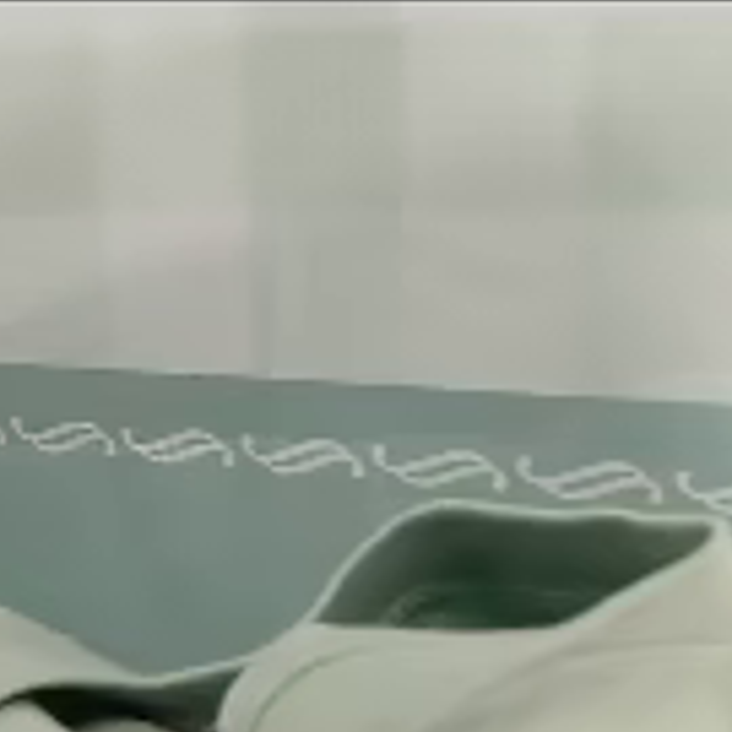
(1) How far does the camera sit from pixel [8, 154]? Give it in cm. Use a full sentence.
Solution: Relative to the camera, pixel [8, 154] sits at a depth of 34.5 cm.
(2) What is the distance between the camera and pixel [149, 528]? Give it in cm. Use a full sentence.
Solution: The camera is separated from pixel [149, 528] by 34.2 cm.
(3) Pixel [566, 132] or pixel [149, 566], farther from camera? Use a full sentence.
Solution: From the camera's viewpoint, the farther of pixel [566, 132] and pixel [149, 566] is pixel [149, 566].
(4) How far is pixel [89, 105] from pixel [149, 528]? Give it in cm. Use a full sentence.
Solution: A string stretched from pixel [89, 105] to pixel [149, 528] would measure 11.5 cm.
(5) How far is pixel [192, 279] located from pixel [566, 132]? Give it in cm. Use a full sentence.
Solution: The real-world distance between pixel [192, 279] and pixel [566, 132] is approximately 10.1 cm.
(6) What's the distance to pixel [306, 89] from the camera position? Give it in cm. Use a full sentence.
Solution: The distance between the lens and pixel [306, 89] is 31.4 cm.
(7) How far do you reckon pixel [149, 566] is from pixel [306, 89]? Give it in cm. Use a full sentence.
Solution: The direct distance between pixel [149, 566] and pixel [306, 89] works out to 13.4 cm.
